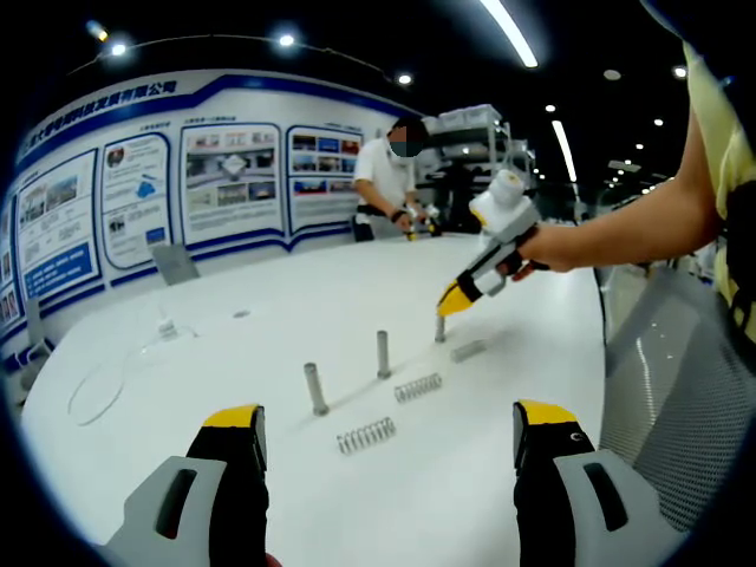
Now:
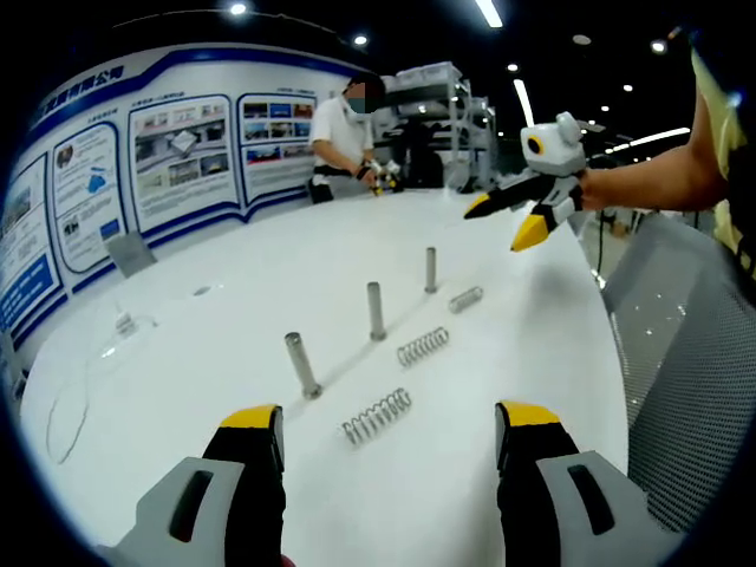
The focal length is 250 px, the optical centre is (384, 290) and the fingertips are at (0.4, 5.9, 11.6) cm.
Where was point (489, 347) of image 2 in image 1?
[483, 394]
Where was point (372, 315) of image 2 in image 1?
[380, 358]
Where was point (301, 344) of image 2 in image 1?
[316, 372]
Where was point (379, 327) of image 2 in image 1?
[385, 368]
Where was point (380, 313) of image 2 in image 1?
[387, 357]
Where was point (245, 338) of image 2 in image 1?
[273, 360]
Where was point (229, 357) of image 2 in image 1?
[258, 374]
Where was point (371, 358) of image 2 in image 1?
[375, 391]
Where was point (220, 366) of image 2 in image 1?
[248, 380]
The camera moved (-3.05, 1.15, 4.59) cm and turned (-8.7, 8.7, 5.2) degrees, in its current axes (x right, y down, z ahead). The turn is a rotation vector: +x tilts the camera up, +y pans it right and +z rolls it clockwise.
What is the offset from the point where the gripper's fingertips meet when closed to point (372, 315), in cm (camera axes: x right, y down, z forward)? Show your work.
Match in image 1: (380, 358)
Lens distortion: small
Corrected for the turn = (380, 358) rotated by (8.7, -8.7, -5.2) degrees = (347, 321)
Shift in x = 347 - 372 = -25 px
Pixels from centre = 347 - 384 = -37 px
Depth = (focal length × move right - pixels from centre × move ahead) / shift = (250 × (-3.05) - (-37) × 4.59) / (-25) = (-762.5 - (-169.83)) / (-25) = -592.67 / (-25) = 23.7 cm
Right of the camera = (x - centre x) × depth / focal length = (372 - 384) × 23.7 / 250 = -1.1 cm
Down from the camera = (y - centre y) × depth / focal length = (315 - 290) × 23.7 / 250 = 2.4 cm
Offset = (right, down, depth) - fingertips = (-1.1, 2.4, 23.7) - (0.4, 5.9, 11.6) = (-1.5, -3.5, 12.1) cm
If I closed now, would that point be between the fingertips? no
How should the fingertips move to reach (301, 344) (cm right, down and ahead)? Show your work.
Match in image 1: (316, 372)
Lens distortion: small
Corrected for the turn = (316, 372) rotated by (8.7, -8.7, -5.2) degrees = (283, 342)
Shift in x = 283 - 301 = -18 px
Pixels from centre = 283 - 384 = -101 px
Depth = (focal length × move right - pixels from centre × move ahead) / shift = (250 × (-3.05) - (-101) × 4.59) / (-18) = (-762.5 - (-463.59)) / (-18) = -298.91 / (-18) = 16.6 cm
Right of the camera ≈ -5.8 cm
Down from the camera ≈ 3.8 cm
Offset = (right, down, depth) - fingertips = (-5.8, 3.8, 16.6) - (0.4, 5.9, 11.6) = (-6.2, -2.1, 5.0) cm
If I closed now, would that point be between the fingertips? no
